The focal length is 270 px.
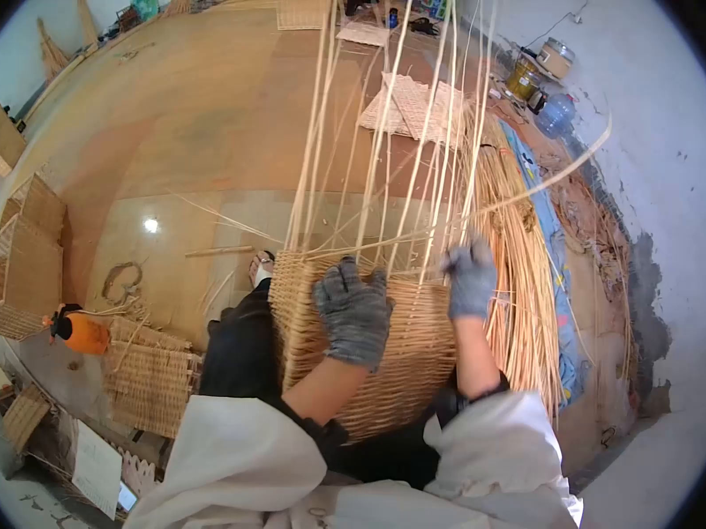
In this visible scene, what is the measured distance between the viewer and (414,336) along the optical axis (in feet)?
1.378

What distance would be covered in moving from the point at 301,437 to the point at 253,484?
75mm

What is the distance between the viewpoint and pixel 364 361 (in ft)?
0.950

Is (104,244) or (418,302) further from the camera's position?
(104,244)

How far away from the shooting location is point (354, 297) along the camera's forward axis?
0.310 metres

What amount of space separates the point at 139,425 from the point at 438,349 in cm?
80.8

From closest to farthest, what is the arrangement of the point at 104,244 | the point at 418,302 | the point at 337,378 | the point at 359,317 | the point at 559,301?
the point at 337,378 → the point at 359,317 → the point at 418,302 → the point at 104,244 → the point at 559,301

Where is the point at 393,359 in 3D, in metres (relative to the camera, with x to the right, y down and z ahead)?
(0.065, 0.150, 0.411)

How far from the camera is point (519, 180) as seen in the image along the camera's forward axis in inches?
42.17

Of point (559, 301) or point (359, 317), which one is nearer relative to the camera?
point (359, 317)

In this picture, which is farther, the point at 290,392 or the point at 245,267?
the point at 245,267

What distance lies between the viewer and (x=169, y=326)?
689mm

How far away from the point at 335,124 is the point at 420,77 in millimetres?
1087

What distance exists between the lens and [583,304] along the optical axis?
3.120ft

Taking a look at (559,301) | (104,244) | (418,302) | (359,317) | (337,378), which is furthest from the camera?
(559,301)

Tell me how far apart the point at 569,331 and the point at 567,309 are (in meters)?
0.096

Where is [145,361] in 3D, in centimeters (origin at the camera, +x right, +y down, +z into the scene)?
(-60.1, 28.1, 58.3)

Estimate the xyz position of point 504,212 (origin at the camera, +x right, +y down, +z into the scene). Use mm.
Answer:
(604, -207, 944)

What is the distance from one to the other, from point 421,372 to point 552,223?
1072mm

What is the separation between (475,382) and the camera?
0.981 ft

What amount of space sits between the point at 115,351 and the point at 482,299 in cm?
94.5

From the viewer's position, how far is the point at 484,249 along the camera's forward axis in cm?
33.5

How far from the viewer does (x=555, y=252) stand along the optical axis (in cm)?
97.3
